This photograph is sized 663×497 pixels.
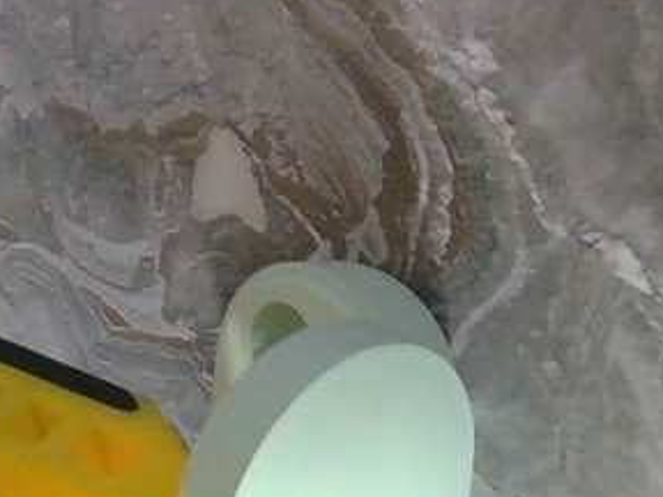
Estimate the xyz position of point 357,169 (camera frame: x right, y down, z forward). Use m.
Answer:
(0.004, -0.012, 0.139)

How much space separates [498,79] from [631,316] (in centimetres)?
3.5

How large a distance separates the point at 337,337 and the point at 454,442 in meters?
0.03

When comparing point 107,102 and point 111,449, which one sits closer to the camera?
point 111,449

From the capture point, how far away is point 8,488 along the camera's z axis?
12.5 centimetres

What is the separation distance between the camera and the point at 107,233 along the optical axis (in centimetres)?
19.4

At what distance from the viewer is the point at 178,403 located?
18.1cm

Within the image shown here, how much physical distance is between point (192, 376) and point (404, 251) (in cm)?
6.2

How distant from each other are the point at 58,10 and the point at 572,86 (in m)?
0.13

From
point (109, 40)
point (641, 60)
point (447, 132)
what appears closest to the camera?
point (641, 60)

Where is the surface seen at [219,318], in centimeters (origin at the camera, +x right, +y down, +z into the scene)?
(-2.1, 1.3, 16.8)

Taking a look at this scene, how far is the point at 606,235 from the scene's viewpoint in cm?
11.1

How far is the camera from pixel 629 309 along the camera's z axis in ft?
0.36

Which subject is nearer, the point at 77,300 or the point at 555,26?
the point at 555,26

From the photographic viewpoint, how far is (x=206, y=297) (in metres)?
0.17

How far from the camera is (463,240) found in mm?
126

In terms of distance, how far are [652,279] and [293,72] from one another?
6.8cm

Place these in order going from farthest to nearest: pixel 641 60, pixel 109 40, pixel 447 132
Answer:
pixel 109 40 > pixel 447 132 > pixel 641 60

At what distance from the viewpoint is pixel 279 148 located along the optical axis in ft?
0.50

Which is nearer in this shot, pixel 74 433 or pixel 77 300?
pixel 74 433

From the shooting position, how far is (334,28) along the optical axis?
0.462ft

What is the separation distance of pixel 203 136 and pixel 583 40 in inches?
3.02

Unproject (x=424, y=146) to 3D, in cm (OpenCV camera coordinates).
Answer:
(1.3, -1.4, 13.0)
